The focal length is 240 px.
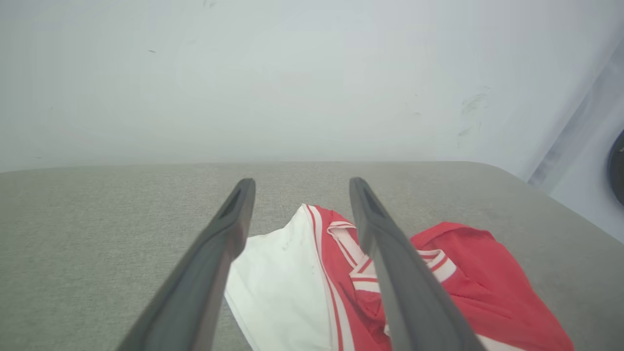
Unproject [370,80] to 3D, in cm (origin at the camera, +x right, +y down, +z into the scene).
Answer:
(14.7, -21.6, 58.5)

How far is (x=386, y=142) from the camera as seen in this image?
689mm

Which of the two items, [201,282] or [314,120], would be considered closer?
[201,282]

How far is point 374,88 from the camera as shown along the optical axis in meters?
0.598

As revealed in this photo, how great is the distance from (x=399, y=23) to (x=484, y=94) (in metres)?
0.376

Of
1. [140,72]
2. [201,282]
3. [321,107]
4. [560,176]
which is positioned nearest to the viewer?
[201,282]

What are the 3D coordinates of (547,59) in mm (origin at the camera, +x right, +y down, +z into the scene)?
(732, -334, 692)

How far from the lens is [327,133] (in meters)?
0.624

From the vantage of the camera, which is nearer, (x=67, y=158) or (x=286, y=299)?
(x=286, y=299)

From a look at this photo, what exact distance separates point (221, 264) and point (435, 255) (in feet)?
0.719

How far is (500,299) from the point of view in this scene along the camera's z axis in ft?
0.627

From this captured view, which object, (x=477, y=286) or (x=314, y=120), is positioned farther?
(x=314, y=120)

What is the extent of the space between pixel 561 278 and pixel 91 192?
626 mm

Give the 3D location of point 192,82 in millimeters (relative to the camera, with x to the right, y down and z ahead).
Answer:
(-242, -177, 486)

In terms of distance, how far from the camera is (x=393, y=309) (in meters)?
0.063

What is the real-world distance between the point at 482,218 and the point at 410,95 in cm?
38.1

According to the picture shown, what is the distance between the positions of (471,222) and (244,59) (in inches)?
20.01

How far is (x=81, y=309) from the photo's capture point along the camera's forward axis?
0.183 metres

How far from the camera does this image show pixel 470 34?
23.36 inches

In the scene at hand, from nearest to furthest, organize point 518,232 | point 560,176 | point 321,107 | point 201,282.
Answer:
point 201,282 < point 518,232 < point 321,107 < point 560,176

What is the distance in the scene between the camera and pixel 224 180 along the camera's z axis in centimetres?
37.3

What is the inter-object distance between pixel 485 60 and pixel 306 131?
53.7 cm

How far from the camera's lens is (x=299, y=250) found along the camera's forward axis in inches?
9.91
